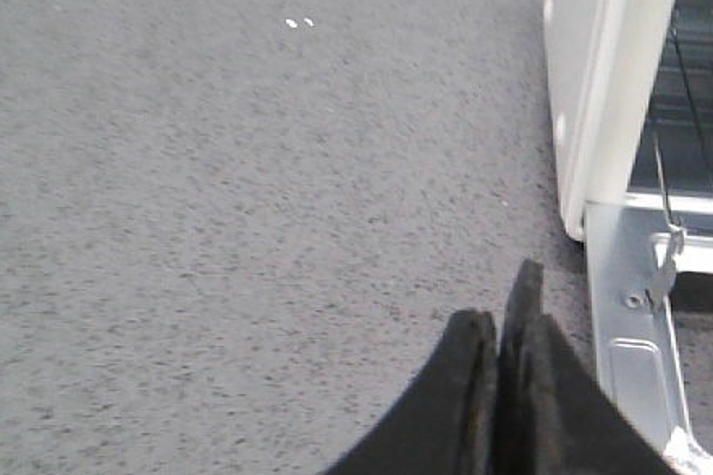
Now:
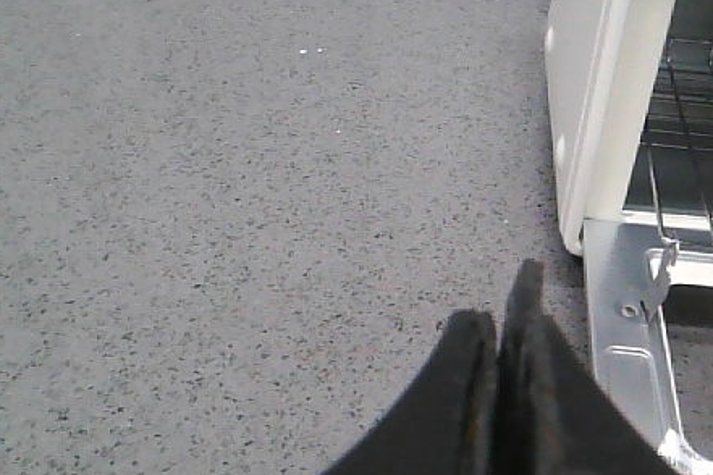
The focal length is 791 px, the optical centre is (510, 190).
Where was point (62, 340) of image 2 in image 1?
[44, 333]
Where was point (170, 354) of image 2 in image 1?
[157, 348]
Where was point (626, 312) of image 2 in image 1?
[630, 302]
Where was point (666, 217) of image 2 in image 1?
[673, 200]
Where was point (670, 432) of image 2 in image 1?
[677, 430]
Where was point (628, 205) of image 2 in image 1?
[632, 187]
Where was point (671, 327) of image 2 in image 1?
[677, 315]
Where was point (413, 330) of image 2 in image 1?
[409, 320]
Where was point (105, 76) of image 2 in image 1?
[87, 52]
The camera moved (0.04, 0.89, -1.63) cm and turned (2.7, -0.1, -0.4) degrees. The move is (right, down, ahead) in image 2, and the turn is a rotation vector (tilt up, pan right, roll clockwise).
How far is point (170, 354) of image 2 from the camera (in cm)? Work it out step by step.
Same point in image 1: (157, 348)
Lens distortion: small
Corrected for the turn = (157, 348) rotated by (-2.7, 0.1, 0.4) degrees = (154, 385)
Shift in y = 385 − 354 = 31 px
Pixels from centre = 385 − 190 = 195 px
Depth = (focal length × move down − pixels from centre × move ahead) ÷ shift = (791 × 0.89 − 195 × (-1.63)) ÷ 31 = (703.99 − (-317.85)) ÷ 31 = 1021.84 ÷ 31 = 33.0 cm
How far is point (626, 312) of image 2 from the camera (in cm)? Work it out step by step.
Same point in image 1: (630, 302)
Lens distortion: small
Corrected for the turn = (630, 302) rotated by (-2.7, 0.1, 0.4) degrees = (631, 341)
Shift in y = 341 − 312 = 29 px
Pixels from centre = 341 − 190 = 151 px
Depth = (focal length × move down − pixels from centre × move ahead) ÷ shift = (791 × 0.89 − 151 × (-1.63)) ÷ 29 = (703.99 − (-246.13)) ÷ 29 = 950.12 ÷ 29 = 32.8 cm
